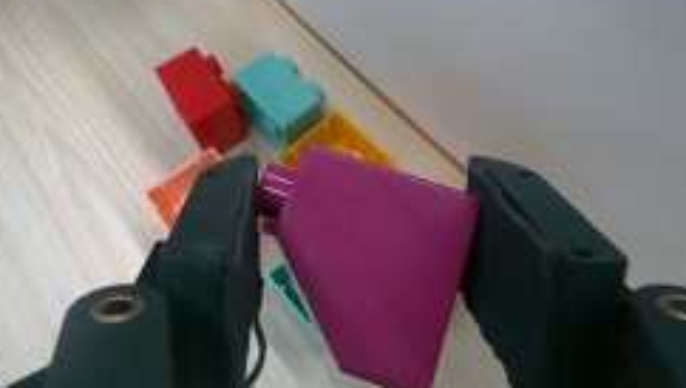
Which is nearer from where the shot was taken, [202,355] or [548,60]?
[202,355]

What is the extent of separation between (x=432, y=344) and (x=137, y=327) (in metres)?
0.044

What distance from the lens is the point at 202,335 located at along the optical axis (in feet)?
0.239

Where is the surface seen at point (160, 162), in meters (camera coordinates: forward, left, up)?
(0.255, 0.077, 0.013)

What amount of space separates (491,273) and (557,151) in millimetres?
100

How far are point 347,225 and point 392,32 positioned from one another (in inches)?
5.05

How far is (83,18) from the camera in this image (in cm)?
28.9

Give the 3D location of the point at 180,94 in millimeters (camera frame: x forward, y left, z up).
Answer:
(231, 63, 38)

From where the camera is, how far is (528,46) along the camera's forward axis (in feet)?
0.501

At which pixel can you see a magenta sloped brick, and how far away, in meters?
[375, 256], 0.092 meters

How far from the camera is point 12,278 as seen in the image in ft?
0.777

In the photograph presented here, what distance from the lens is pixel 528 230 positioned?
8.0cm

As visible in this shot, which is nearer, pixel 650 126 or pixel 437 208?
pixel 437 208

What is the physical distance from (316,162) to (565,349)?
0.137 ft

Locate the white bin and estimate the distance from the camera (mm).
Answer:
(616, 38), 128 mm

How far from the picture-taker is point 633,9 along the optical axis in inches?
4.70

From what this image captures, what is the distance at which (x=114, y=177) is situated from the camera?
25.3 cm

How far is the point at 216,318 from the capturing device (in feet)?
0.237

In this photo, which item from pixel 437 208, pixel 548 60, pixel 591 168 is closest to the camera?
pixel 437 208
